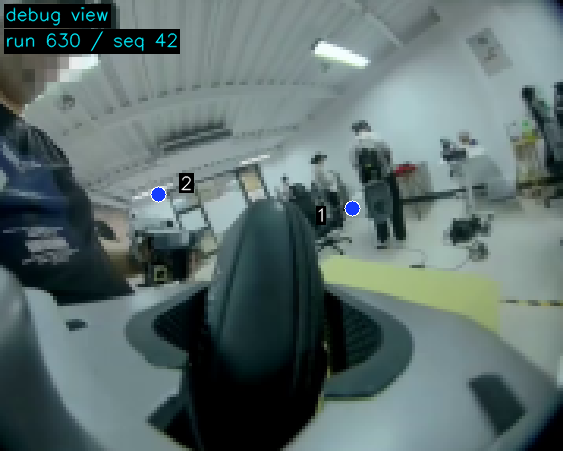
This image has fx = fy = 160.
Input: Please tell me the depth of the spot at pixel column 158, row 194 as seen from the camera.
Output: 4.12 m
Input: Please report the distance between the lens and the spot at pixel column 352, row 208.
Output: 4.35 m
